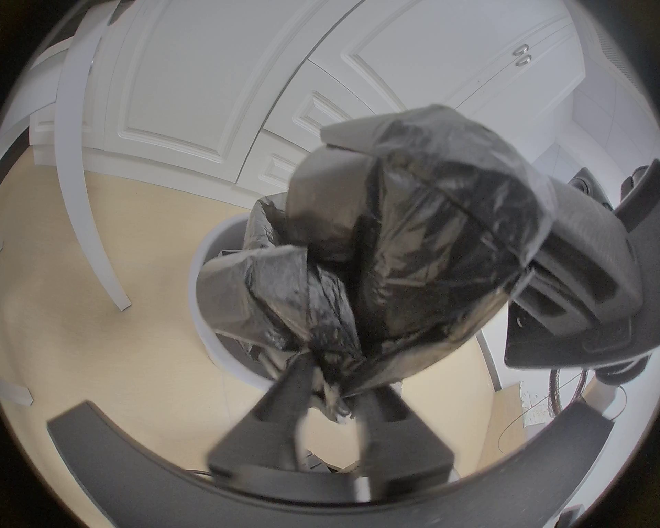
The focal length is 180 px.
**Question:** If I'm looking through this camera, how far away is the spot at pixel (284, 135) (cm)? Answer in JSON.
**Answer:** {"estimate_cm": 36.5}

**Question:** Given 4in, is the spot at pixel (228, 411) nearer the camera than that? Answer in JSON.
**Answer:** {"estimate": false}

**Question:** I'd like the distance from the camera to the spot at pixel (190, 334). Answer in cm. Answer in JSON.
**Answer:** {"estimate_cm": 27.2}

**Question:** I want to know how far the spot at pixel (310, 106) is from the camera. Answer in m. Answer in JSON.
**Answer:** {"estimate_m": 0.319}

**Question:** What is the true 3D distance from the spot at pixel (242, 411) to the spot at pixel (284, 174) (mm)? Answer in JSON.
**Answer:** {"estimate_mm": 576}

